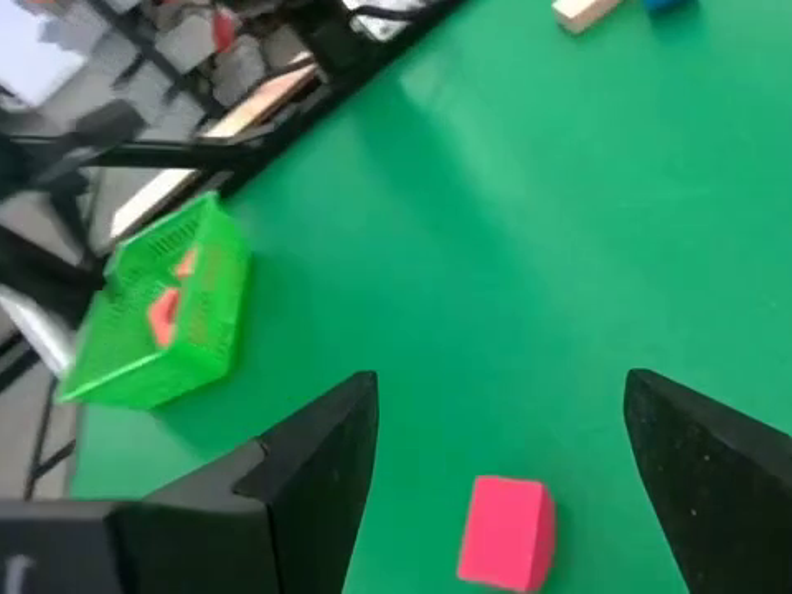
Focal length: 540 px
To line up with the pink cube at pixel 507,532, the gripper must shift right.
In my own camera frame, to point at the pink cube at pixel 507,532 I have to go down.
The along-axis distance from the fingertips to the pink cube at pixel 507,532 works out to 0.06 m.
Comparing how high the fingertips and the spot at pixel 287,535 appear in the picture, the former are higher.
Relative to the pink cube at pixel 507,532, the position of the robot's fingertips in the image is higher.
